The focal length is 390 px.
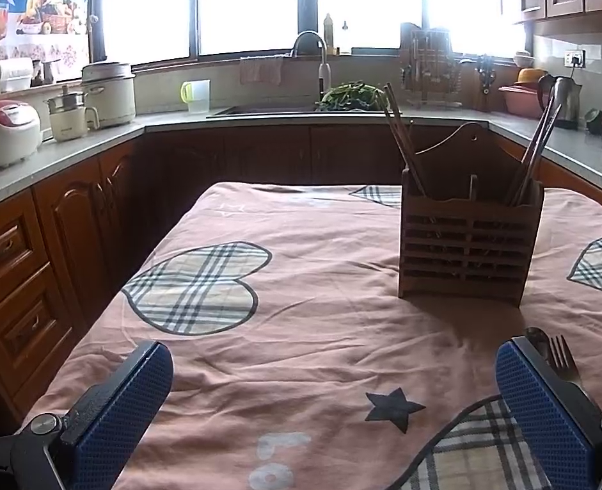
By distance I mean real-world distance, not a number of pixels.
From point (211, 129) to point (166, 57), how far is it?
1015mm

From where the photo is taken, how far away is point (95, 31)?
2009 mm

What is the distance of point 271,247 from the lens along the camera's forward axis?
545 mm

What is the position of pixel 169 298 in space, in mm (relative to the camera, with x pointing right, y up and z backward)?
(-149, -61, -426)

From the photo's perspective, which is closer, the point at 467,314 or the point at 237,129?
the point at 467,314

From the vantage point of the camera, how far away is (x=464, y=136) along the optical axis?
396 mm

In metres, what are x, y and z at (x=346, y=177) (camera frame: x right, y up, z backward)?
(0.181, 0.272, -1.563)

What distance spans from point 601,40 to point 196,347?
1.89 meters

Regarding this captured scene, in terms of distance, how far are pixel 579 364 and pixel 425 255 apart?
0.20 meters

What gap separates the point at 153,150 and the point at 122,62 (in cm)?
48.5

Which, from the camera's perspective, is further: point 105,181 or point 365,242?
point 105,181

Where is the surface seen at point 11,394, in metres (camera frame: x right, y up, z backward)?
(-0.790, -0.410, -0.801)

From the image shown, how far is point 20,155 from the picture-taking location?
1.04m

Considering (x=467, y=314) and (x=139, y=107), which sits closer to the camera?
(x=467, y=314)

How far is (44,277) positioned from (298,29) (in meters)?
1.80

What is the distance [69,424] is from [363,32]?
7.520 feet

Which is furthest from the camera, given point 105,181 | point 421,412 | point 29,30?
point 29,30

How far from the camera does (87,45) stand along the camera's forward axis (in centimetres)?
199.3

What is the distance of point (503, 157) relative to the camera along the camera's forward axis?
0.39 metres

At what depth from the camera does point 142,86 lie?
2.04m

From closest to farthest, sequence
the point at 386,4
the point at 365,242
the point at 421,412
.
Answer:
1. the point at 421,412
2. the point at 365,242
3. the point at 386,4

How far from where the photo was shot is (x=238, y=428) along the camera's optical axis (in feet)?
0.88

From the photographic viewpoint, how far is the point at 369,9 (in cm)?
191.5
